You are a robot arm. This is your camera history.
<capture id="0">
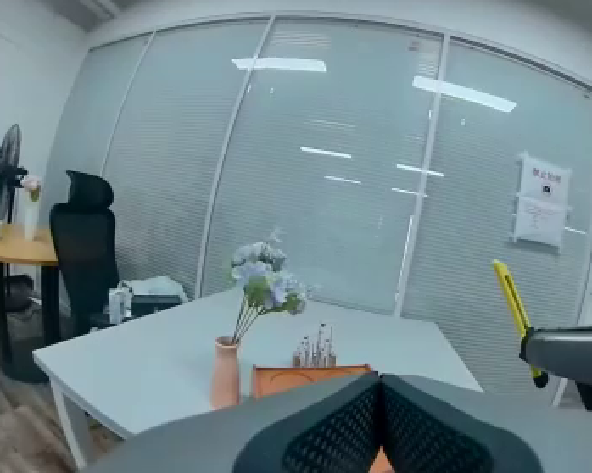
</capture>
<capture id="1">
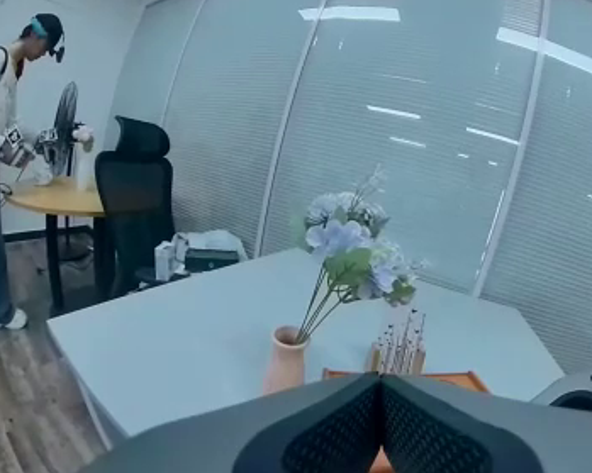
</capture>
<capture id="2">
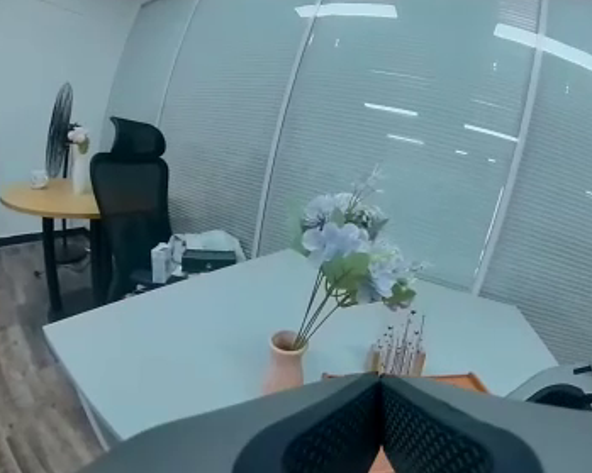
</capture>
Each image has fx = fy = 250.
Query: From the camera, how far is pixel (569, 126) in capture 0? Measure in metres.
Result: The distance from the camera to pixel (569, 126) in capture 0 comes out to 0.88 m.
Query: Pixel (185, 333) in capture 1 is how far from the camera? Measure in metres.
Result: The depth of pixel (185, 333) in capture 1 is 0.48 m.
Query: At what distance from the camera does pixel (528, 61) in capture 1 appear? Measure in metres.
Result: From where the picture was taken, pixel (528, 61) in capture 1 is about 0.67 m away.
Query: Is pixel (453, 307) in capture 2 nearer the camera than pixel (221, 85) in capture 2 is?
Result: Yes
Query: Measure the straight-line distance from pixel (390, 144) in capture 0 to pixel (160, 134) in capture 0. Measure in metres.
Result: The real-world distance between pixel (390, 144) in capture 0 and pixel (160, 134) in capture 0 is approximately 1.52 m.
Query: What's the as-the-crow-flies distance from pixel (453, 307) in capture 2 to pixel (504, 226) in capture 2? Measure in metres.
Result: Taking depth into account, pixel (453, 307) in capture 2 and pixel (504, 226) in capture 2 are 0.44 m apart.
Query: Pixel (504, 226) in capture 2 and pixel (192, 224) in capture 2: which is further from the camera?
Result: Of pixel (504, 226) in capture 2 and pixel (192, 224) in capture 2, the more remote from the camera is pixel (192, 224) in capture 2.
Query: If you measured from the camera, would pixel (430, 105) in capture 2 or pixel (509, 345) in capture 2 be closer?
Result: Out of pixel (430, 105) in capture 2 and pixel (509, 345) in capture 2, closest to the camera is pixel (509, 345) in capture 2.
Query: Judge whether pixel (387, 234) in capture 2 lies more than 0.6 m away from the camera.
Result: Yes
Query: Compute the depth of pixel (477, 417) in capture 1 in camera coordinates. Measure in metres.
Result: Pixel (477, 417) in capture 1 sits 0.05 m from the camera.
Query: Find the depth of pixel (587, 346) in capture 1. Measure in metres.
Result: The estimated depth of pixel (587, 346) in capture 1 from the camera is 0.61 m.
